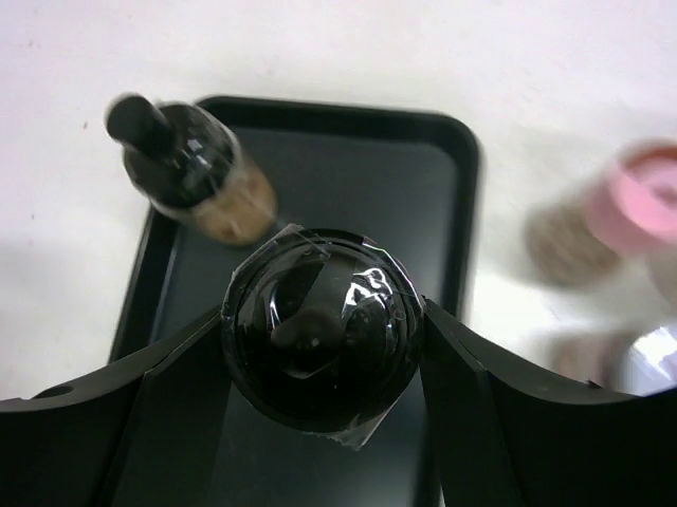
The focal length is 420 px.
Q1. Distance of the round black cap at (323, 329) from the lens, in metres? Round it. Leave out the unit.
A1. 0.11

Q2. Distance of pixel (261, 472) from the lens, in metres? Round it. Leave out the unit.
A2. 0.29

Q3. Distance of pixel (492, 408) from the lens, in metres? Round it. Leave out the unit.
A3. 0.07

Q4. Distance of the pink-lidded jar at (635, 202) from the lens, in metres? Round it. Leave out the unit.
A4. 0.19

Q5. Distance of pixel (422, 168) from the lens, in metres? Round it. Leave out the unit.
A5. 0.32

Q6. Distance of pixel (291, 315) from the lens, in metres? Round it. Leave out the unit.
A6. 0.12

